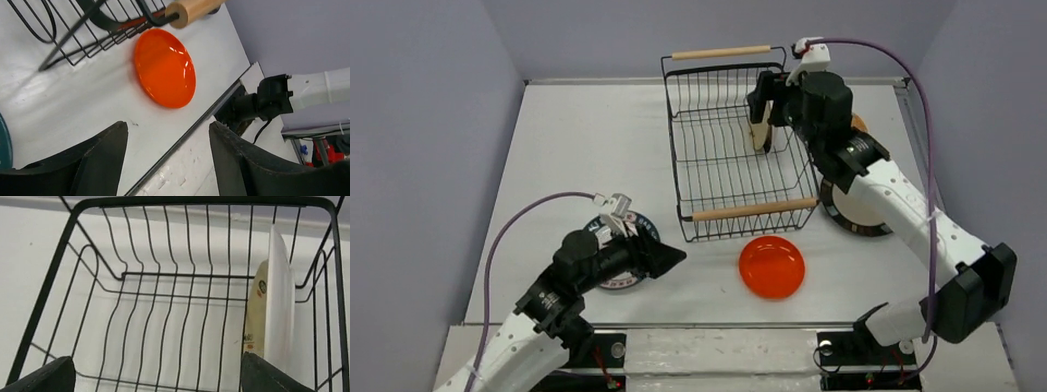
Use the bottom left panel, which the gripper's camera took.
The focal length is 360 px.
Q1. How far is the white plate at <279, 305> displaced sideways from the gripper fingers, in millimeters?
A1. 98 mm to the right

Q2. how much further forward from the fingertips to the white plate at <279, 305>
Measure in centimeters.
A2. ~11.8 cm

